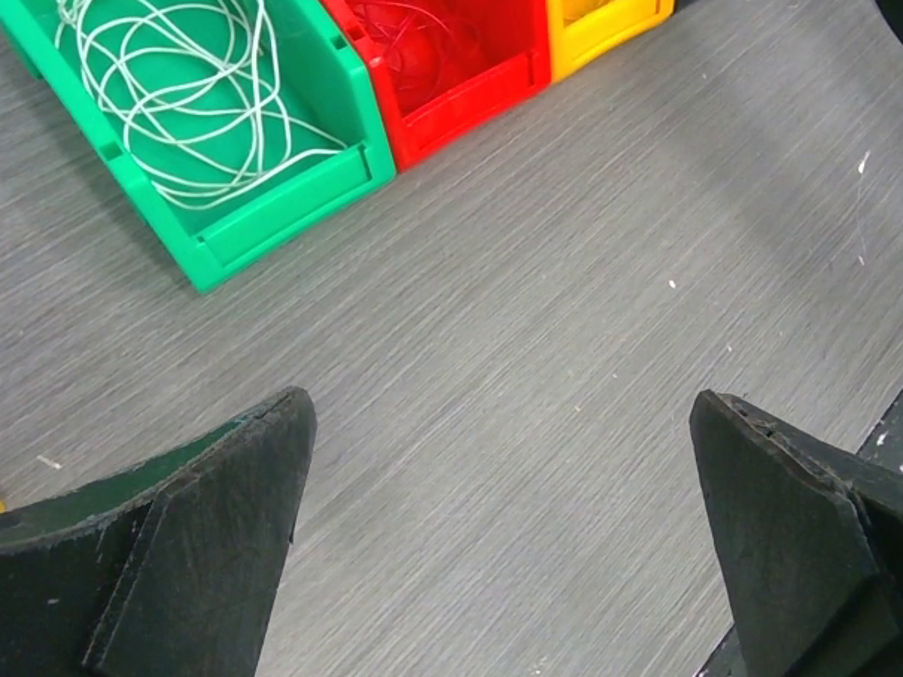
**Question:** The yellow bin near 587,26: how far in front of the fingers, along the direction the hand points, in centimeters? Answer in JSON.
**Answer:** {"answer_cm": 32.1}

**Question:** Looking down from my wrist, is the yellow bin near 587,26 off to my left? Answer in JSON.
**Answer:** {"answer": false}

